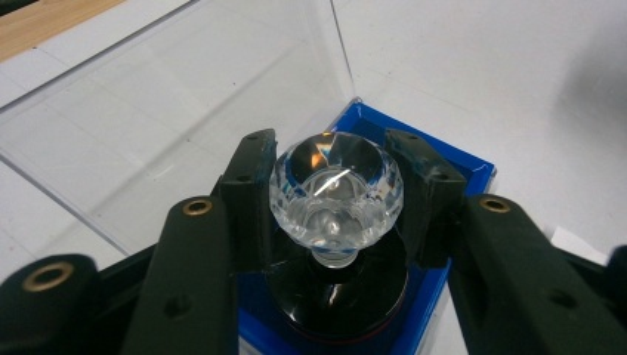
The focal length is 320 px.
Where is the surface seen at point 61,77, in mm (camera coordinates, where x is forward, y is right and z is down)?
(214, -170, -68)

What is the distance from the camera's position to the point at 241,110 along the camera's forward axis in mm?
203

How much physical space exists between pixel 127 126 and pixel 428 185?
0.601 ft

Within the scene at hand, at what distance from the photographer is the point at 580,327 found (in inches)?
1.87

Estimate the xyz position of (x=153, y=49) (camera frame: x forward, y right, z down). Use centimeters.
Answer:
(23.3, -11.8, -9.4)

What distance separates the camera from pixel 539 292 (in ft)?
0.175

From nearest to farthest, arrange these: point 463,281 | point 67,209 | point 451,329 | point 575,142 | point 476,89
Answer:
point 463,281 < point 451,329 < point 67,209 < point 575,142 < point 476,89

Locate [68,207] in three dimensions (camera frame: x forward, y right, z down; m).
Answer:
(0.161, -0.124, 0.015)

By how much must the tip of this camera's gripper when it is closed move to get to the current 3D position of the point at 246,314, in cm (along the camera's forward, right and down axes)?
(1.5, -3.1, 5.7)

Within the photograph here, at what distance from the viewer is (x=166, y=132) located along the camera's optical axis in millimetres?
191

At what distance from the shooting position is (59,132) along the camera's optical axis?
7.40 inches

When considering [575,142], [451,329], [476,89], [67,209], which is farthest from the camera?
[476,89]

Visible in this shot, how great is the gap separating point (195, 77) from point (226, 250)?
18.6 cm

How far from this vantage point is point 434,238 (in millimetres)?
85

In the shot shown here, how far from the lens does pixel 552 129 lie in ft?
0.663

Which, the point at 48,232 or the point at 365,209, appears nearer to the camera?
the point at 365,209

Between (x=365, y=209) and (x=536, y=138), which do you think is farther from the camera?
(x=536, y=138)

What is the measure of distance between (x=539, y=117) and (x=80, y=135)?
0.936 feet

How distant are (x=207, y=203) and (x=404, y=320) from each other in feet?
0.293

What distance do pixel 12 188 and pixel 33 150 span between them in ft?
0.084

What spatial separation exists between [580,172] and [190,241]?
0.216m

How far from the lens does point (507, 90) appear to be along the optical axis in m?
0.221

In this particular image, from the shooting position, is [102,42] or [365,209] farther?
[102,42]

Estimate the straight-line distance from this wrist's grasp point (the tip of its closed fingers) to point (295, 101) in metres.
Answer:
0.112

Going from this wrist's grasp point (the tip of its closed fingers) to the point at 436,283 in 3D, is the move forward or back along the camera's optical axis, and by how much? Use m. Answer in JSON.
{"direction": "forward", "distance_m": 0.023}

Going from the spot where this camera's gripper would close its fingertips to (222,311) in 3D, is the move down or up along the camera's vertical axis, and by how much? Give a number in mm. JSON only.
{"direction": "down", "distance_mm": 26}

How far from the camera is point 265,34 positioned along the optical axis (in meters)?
0.248
